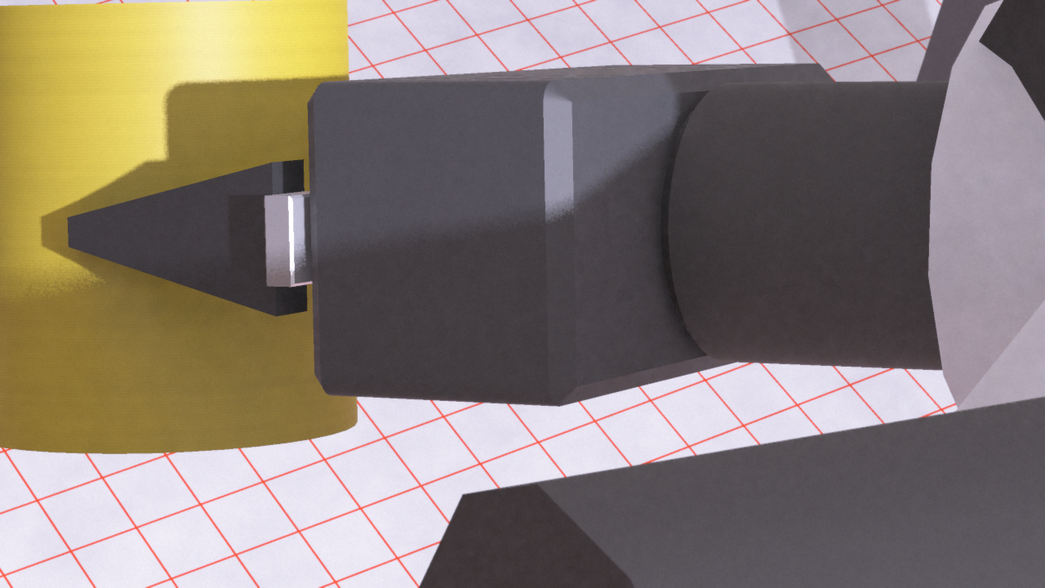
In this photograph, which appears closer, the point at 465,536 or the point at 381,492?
the point at 465,536

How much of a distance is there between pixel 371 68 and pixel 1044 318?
1.931 metres

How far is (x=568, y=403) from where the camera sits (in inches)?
21.99

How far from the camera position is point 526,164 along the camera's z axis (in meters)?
0.551

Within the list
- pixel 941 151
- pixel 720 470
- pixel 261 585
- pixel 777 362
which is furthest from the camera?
pixel 261 585

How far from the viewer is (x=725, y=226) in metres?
0.571

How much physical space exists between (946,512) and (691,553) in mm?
28

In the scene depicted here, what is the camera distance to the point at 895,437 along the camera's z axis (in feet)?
1.143

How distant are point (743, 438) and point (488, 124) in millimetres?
1602

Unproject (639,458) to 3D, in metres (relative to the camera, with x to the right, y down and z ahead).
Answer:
(0.077, 0.108, 2.115)

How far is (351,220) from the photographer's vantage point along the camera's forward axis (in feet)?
1.867

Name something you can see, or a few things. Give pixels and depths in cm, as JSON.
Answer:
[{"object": "mug", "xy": [130, 139], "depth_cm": 61.0}]

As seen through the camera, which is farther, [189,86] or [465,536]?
[189,86]

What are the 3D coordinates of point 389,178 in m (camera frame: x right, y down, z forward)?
(-0.023, -0.020, 0.565)

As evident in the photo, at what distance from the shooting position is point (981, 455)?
0.344m

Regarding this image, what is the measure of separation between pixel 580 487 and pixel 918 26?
7.155 feet

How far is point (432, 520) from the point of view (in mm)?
2048

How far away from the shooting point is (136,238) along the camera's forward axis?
0.598m
